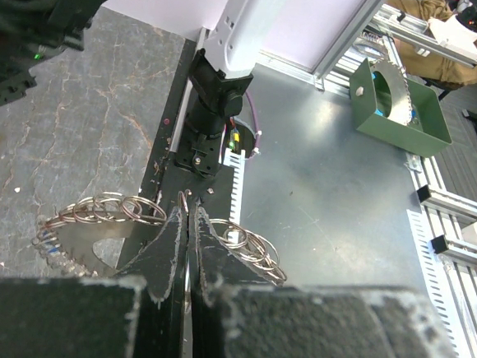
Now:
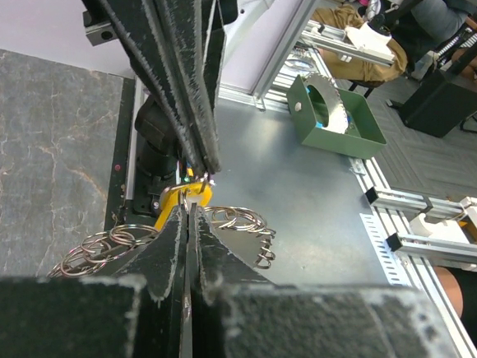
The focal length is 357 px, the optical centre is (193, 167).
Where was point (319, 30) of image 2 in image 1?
[398, 19]
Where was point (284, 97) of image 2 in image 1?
[347, 81]
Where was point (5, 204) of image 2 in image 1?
[59, 135]
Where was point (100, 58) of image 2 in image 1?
[166, 16]
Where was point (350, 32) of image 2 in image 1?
[434, 24]
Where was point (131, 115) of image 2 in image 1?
[187, 75]
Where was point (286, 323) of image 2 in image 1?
on the gripper
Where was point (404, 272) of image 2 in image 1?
[444, 277]
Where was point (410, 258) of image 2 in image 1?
[455, 264]
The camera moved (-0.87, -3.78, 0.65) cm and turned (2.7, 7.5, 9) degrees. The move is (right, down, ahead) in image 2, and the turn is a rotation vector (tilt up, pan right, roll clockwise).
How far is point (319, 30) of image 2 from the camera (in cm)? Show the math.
In image 1: (398, 19)
Lens distortion: small
Without the rotation = (398, 19) rotated by (-2.7, -7.5, -9) degrees = (315, 22)
Disparity in y = 22 − 30 = -8 px, too small to triangulate
Estimated depth ≈ 130.2 cm
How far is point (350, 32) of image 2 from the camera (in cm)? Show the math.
In image 1: (434, 24)
Lens distortion: small
Without the rotation = (434, 24) rotated by (-2.7, -7.5, -9) degrees = (347, 23)
Disparity in y = 23 − 32 = -9 px, too small to triangulate
Estimated depth ≈ 132.1 cm
